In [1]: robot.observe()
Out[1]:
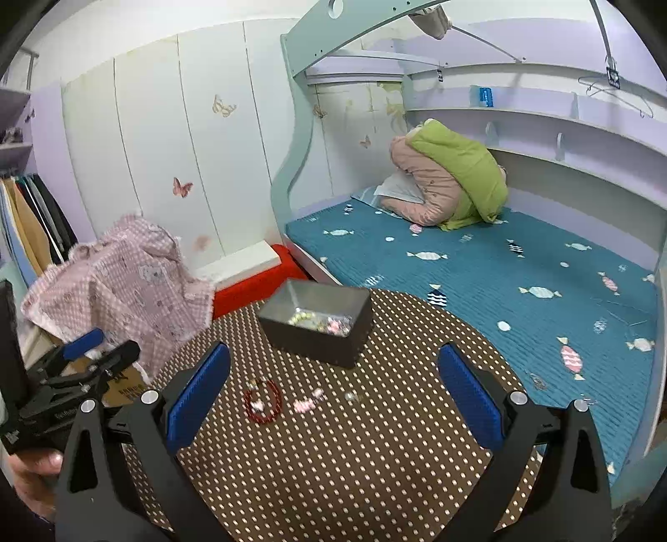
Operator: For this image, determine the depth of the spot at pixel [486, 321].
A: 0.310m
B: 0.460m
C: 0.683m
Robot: C
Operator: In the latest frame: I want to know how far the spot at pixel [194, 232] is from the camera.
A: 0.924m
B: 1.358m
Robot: B
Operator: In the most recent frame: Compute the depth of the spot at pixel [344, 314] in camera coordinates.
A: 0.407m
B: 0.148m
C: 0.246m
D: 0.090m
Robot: A
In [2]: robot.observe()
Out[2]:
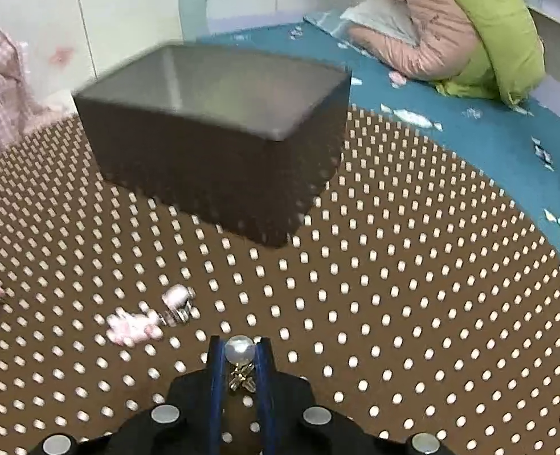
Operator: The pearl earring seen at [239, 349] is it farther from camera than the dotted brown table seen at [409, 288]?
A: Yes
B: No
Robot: B
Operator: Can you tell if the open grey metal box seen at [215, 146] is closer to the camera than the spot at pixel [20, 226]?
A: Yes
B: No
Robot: A
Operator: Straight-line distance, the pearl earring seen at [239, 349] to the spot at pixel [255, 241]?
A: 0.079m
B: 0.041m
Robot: A
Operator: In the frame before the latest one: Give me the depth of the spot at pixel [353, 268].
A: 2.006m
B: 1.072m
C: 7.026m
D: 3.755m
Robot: B
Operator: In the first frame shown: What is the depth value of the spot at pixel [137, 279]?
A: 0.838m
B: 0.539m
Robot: A
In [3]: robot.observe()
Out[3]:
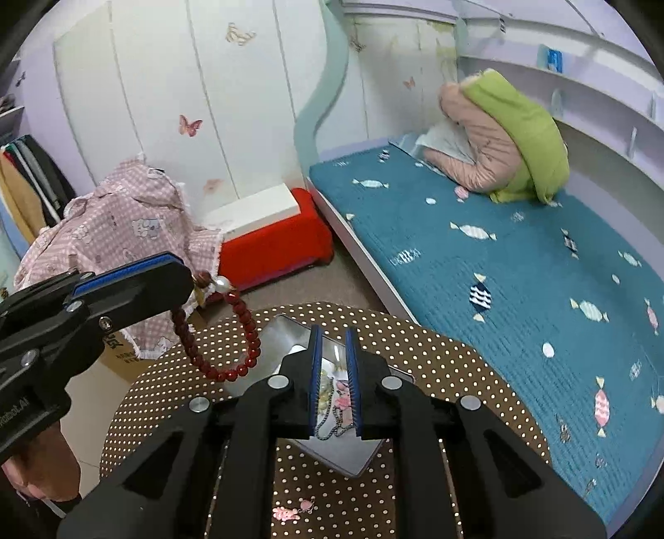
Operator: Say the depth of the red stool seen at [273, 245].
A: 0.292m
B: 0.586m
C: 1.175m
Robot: C
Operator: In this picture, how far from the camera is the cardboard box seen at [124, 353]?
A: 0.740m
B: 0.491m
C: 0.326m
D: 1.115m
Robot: A
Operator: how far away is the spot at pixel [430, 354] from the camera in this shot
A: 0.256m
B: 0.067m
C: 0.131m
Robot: A
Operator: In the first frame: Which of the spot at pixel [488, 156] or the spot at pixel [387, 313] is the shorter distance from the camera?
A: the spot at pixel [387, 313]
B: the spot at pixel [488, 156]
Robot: A
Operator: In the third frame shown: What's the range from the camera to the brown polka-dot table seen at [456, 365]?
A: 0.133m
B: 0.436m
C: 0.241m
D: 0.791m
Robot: C
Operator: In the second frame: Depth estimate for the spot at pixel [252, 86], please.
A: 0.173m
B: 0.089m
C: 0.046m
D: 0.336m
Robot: A
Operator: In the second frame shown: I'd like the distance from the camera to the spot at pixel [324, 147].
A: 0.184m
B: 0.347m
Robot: A
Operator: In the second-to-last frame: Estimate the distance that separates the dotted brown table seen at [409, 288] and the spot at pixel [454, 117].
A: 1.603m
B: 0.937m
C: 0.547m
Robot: B
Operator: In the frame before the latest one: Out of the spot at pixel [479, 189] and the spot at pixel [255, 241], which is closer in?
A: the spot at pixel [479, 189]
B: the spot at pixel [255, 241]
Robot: B
